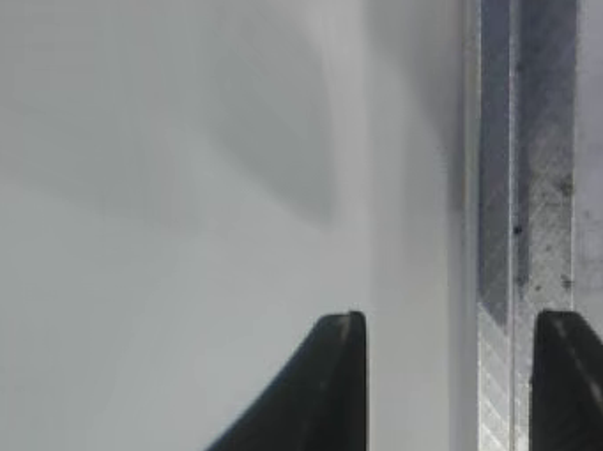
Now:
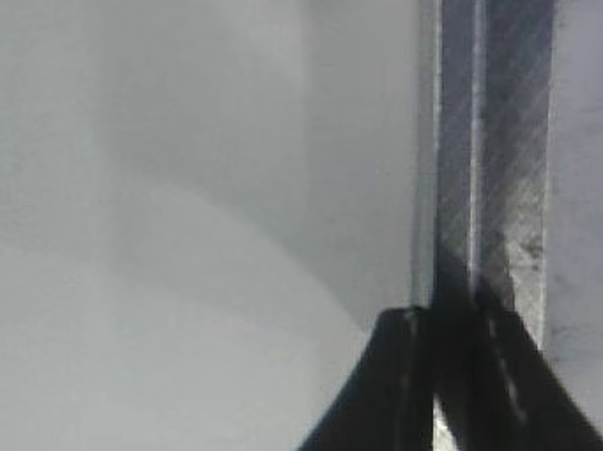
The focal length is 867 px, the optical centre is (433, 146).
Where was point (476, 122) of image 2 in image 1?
[513, 74]
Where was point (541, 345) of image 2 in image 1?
[573, 285]
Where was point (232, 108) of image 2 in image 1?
[301, 73]
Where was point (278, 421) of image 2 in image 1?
hidden
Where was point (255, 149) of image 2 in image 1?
[320, 109]
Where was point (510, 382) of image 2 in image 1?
on the gripper
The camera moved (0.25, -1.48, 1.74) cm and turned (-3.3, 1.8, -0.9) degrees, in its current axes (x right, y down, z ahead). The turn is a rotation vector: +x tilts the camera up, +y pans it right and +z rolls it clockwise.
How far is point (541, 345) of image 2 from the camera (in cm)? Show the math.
In image 1: (573, 285)
Lens distortion: small
With the camera's turn undone = (573, 285) rotated by (3.3, -1.8, 0.9) degrees = (542, 236)
Disparity in y = 236 − 345 = -109 px
Pixels from centre = 236 − 146 = 90 px
Depth = (focal length × move down − pixels from centre × move ahead) ÷ disparity = (867 × (-1.48) − 90 × 1.74) ÷ (-109) = (-1283.16 − 156.6) ÷ (-109) = -1439.76 ÷ (-109) = 13.2 cm
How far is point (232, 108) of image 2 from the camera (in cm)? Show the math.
In image 1: (301, 73)
Lens distortion: small
With the camera's turn undone = (301, 73) rotated by (3.3, -1.8, 0.9) degrees = (274, 20)
Disparity in y = 20 − 108 = -88 px
Pixels from centre = 20 − 146 = -126 px
Depth = (focal length × move down − pixels from centre × move ahead) ÷ disparity = (867 × (-1.48) − (-126) × 1.74) ÷ (-88) = (-1283.16 − (-219.24)) ÷ (-88) = -1063.92 ÷ (-88) = 12.1 cm
